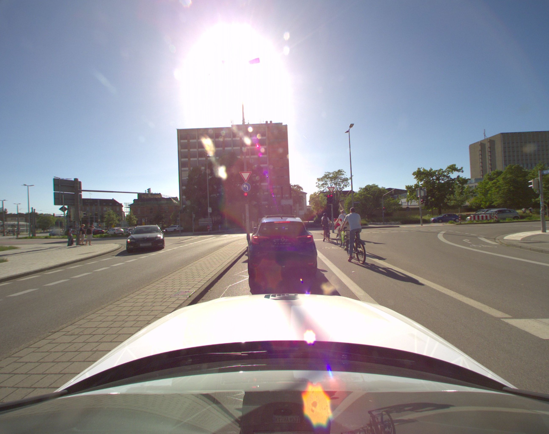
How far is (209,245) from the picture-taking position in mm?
12389

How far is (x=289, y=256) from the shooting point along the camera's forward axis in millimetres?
5006

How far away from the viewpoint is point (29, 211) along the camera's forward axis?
189 feet

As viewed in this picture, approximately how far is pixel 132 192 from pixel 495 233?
3328 centimetres

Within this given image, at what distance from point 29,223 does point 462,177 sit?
356 ft

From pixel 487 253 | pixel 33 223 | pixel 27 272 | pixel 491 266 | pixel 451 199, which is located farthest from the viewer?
pixel 33 223

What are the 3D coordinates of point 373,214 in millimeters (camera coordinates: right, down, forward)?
(24942, -209, 53691)

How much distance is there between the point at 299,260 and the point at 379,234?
12200mm

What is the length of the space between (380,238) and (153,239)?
1386 centimetres

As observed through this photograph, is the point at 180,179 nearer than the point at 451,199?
No

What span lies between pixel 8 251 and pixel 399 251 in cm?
2755

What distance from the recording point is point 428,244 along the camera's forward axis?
1026cm

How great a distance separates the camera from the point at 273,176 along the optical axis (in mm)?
79943

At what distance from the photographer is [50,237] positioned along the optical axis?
42.5 meters

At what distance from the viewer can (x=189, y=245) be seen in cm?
1352

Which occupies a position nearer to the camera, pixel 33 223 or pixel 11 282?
pixel 11 282

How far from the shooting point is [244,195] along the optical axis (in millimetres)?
54459

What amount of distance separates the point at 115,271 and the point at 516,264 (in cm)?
1233

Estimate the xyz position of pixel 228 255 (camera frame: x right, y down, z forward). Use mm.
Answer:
(-1891, 1484, 7794)

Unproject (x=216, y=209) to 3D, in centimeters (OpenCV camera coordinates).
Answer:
(-1587, -165, 5237)

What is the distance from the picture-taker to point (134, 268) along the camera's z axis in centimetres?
703

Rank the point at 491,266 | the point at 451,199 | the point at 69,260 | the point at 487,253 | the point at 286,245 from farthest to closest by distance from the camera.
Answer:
the point at 451,199, the point at 69,260, the point at 487,253, the point at 491,266, the point at 286,245

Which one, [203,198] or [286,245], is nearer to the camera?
[286,245]
